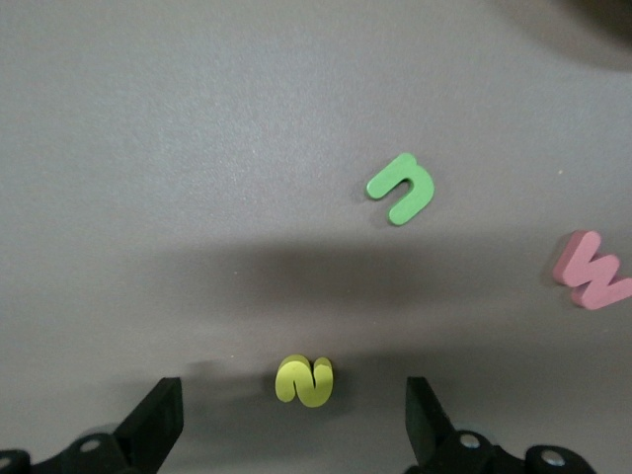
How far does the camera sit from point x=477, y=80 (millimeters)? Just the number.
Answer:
160
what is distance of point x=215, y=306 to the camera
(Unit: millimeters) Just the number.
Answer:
165
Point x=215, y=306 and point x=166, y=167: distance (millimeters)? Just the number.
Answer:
62
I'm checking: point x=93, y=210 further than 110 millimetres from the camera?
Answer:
Yes
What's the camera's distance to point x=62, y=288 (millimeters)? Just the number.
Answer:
161
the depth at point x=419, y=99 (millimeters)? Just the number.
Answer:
160
